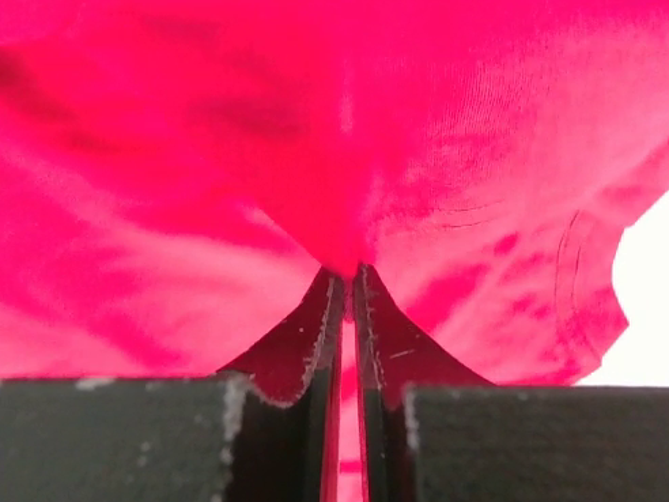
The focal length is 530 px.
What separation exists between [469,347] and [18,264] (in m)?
0.193

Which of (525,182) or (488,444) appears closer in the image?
(488,444)

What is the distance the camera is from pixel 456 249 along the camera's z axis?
0.676 ft

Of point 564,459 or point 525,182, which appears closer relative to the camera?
point 564,459

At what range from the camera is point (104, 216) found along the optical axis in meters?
0.179

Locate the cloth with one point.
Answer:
(316, 120)

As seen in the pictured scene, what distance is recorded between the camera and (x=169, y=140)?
173mm

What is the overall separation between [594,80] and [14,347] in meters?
0.236

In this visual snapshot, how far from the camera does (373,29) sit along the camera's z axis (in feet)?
0.500

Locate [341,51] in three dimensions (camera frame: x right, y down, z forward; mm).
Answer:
(2, -60, 153)

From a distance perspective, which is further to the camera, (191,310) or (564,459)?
(191,310)

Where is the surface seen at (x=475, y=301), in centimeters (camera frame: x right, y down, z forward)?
(6.2, 2.3, 22.9)

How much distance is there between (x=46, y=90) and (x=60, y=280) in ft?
0.237

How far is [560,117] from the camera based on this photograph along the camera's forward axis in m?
0.173

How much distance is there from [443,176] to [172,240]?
10.0 centimetres

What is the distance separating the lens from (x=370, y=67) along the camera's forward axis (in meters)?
0.157

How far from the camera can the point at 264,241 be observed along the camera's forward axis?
19.3 centimetres

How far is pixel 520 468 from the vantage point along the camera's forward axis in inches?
1.27
